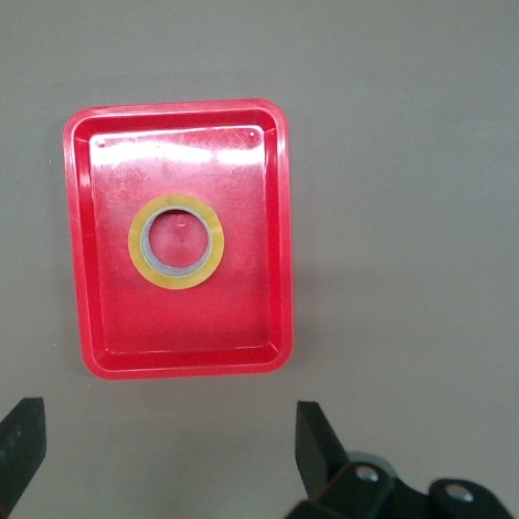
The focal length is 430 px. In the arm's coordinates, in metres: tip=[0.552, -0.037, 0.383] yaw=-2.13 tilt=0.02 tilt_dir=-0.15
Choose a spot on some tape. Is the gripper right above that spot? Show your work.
Tape: at (169, 276)
Spot straight below the gripper: (193, 278)
Offset right in the picture ~ -0.028 m
Offset up in the picture ~ 0.003 m
Picture right, in the arm's axes = (cos(yaw), sin(yaw)) = (cos(-2.13), sin(-2.13)) = (-0.531, -0.848)
Picture up, in the arm's axes = (-sin(yaw), cos(yaw)) = (0.848, -0.531)
Move = offset right * picture right + offset up * picture up = -0.028 * (-0.531, -0.848) + 0.003 * (0.848, -0.531) = (0.017, 0.022) m
Target = tip + move = (0.552, -0.037) + (0.017, 0.022) = (0.569, -0.015) m
Length of the move = sqrt(0.017**2 + 0.022**2) = 0.028 m
Lined up (within 0.02 m)? 0.028 >= 0.02, so no
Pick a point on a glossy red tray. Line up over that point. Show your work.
Glossy red tray: at (139, 160)
Spot straight below the gripper: (193, 278)
Offset right in the picture ~ -0.066 m
Offset up in the picture ~ 0.143 m
Picture right, in the arm's axes = (cos(yaw), sin(yaw)) = (cos(-2.13), sin(-2.13)) = (-0.531, -0.848)
Picture up, in the arm's axes = (-sin(yaw), cos(yaw)) = (0.848, -0.531)
Move = offset right * picture right + offset up * picture up = -0.066 * (-0.531, -0.848) + 0.143 * (0.848, -0.531) = (0.156, -0.020) m
Target = tip + move = (0.552, -0.037) + (0.156, -0.020) = (0.708, -0.057) m
Length of the move = sqrt(0.156**2 + (-0.020)**2) = 0.157 m
Lined up to begin with (within 0.02 m)? 0.157 >= 0.02, so no
